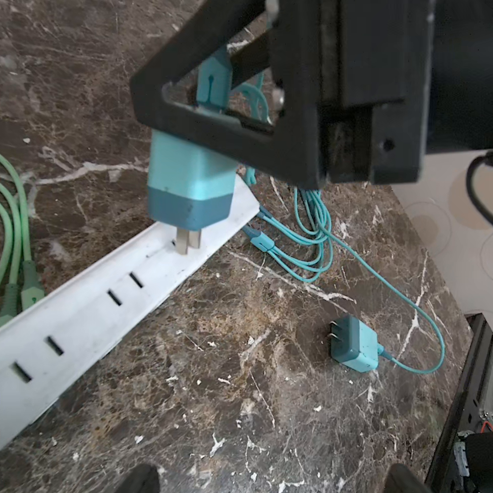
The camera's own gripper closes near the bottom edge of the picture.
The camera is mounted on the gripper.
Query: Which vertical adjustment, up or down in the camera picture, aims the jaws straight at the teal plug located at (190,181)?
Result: up
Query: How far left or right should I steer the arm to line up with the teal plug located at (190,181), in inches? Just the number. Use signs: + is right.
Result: -1.3
